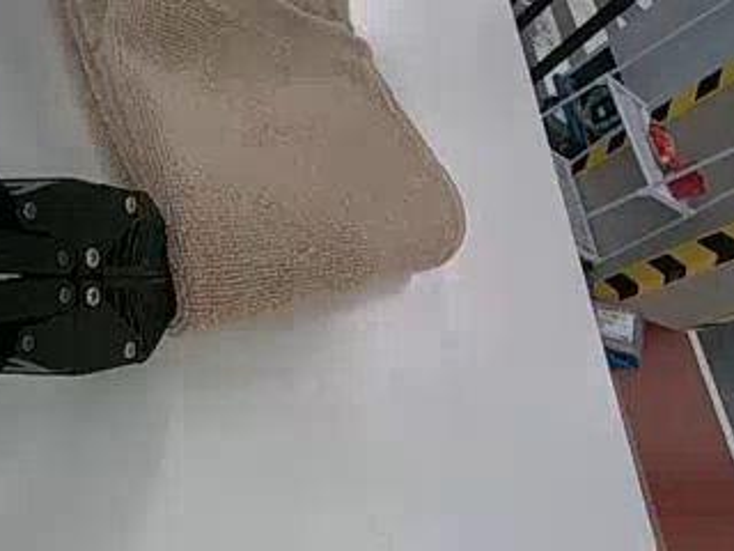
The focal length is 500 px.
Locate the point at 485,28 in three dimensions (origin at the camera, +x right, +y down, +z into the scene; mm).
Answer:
(126, -265, 536)

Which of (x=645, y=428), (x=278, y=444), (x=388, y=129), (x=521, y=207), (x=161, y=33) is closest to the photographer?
(x=278, y=444)

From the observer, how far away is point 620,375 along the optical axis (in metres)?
2.08

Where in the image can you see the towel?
[299, 173]

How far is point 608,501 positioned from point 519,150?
298 mm

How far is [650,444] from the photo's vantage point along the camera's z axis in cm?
199.2

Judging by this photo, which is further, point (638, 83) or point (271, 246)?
point (638, 83)

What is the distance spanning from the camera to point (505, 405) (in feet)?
1.03

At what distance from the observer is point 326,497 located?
0.710 feet

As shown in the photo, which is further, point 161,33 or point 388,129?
point 388,129

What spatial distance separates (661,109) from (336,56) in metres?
2.29

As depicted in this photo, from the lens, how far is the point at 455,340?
310mm

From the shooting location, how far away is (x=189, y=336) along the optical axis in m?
0.21

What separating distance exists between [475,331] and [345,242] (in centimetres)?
12.0

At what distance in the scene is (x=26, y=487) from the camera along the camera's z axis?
0.16m

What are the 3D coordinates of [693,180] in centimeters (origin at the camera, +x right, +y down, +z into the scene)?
(114.5, -33.5, 178.2)

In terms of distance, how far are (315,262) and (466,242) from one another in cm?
15.5

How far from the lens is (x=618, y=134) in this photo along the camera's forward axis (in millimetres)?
2271
